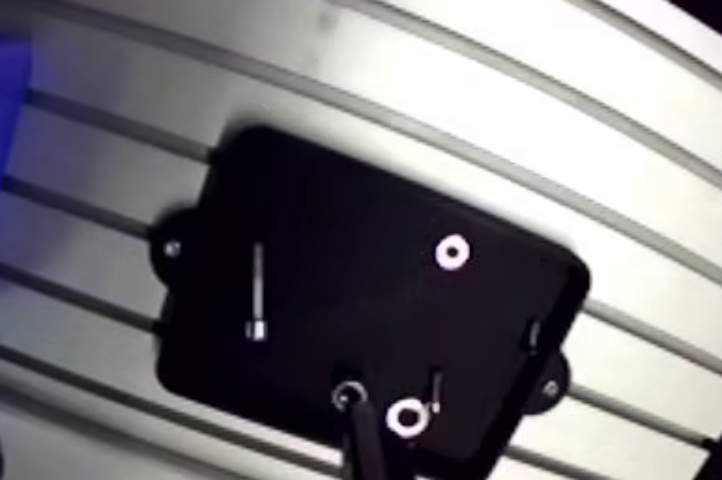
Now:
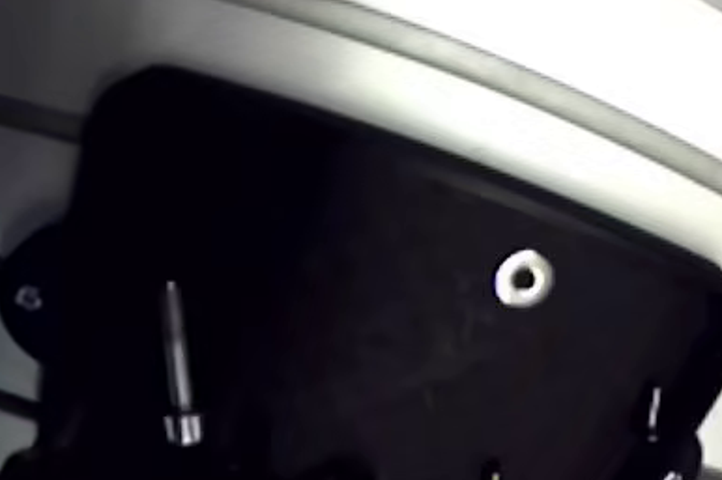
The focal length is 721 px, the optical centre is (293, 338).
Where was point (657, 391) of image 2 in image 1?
[536, 324]
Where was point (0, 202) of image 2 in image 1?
[157, 193]
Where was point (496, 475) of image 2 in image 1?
[438, 375]
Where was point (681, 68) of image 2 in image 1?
[543, 136]
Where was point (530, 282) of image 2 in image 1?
[455, 254]
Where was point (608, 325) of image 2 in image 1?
[503, 283]
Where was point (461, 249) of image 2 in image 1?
[416, 234]
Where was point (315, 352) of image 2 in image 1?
[333, 290]
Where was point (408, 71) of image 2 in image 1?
[391, 137]
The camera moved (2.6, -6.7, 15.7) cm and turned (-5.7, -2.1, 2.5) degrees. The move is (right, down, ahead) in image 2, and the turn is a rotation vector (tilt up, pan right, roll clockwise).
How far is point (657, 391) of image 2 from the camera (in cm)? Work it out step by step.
Match in image 1: (536, 324)
Lens distortion: too large to triangulate
Estimated depth ≈ 21.0 cm
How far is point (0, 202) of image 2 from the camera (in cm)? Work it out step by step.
Match in image 1: (157, 193)
Lens distortion: too large to triangulate
Estimated depth ≈ 20.0 cm
